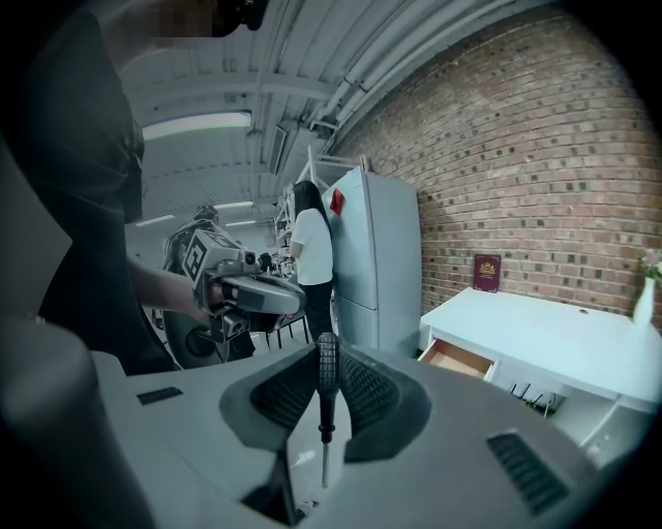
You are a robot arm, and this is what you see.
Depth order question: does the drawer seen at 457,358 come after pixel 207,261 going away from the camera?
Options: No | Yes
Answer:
Yes
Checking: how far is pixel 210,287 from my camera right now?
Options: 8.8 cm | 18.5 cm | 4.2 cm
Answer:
18.5 cm
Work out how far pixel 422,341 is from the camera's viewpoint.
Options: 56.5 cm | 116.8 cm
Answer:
116.8 cm
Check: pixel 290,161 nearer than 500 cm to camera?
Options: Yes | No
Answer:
Yes
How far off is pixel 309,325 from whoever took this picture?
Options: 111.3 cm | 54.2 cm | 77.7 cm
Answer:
111.3 cm
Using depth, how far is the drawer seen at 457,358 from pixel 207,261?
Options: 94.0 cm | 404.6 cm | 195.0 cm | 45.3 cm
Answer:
94.0 cm
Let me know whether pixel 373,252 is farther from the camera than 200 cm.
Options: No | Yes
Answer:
No
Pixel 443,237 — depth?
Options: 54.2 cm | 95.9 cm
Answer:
95.9 cm
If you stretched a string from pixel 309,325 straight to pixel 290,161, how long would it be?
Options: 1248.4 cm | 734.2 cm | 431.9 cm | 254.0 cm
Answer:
254.0 cm
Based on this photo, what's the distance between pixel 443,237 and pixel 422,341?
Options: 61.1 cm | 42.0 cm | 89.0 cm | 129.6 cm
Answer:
89.0 cm
